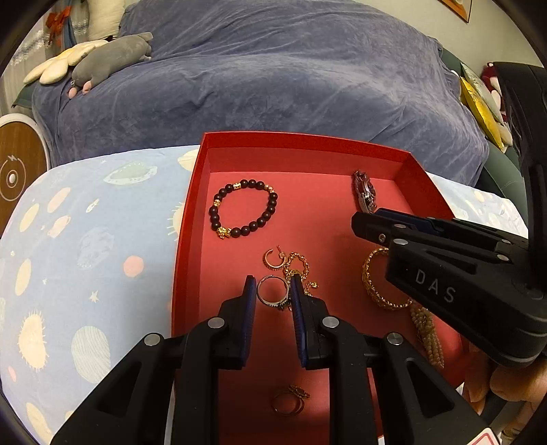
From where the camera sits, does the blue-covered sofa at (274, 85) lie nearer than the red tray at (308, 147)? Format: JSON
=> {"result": false}
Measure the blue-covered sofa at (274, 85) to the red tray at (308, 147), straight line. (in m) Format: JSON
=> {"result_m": 0.479}
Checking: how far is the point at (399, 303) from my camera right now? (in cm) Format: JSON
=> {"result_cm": 15.1}
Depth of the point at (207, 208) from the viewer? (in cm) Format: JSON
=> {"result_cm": 18.3}
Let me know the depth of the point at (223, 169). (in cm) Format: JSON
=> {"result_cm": 21.0}
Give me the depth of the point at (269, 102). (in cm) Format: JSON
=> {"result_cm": 55.7}
